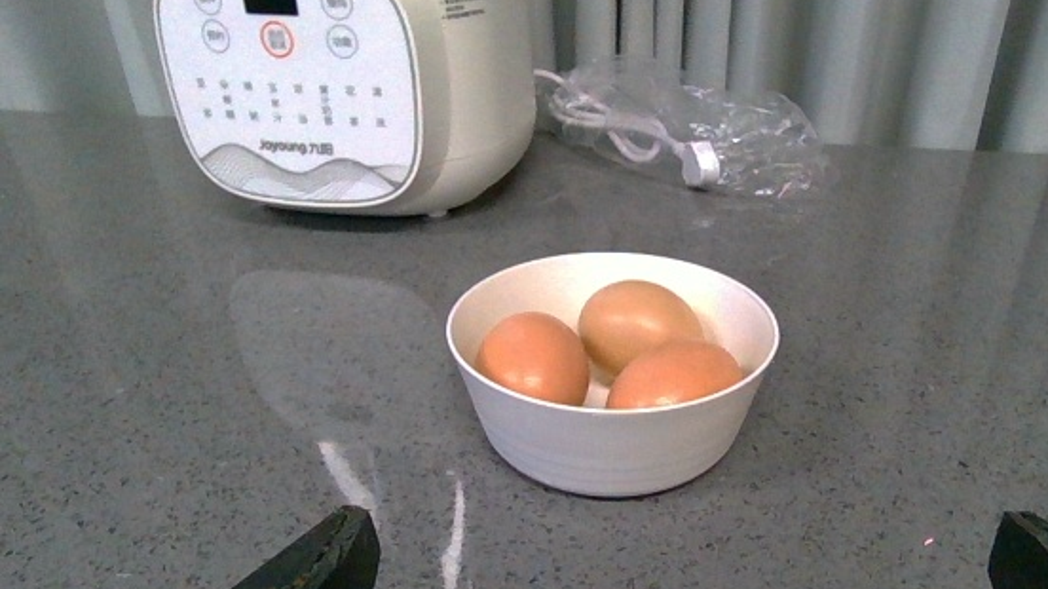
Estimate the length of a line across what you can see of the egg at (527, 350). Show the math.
True size ≈ 4.0 cm
Opposite edges: (486, 335), (589, 374)
Size in the image = √((589 - 486)² + (374 - 335)²) = 110 px
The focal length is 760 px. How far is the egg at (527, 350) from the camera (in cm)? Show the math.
Distance from the camera = focal length × true size / size in the image = 760 × 4.0 / 110 = 27.6 cm
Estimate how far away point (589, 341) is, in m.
0.300
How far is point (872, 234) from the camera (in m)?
0.484
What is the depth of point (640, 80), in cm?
61.6
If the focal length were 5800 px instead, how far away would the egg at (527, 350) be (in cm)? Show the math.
Distance from the camera = focal length × true size / size in the image = 5800 × 4.0 / 110 = 210.9 cm
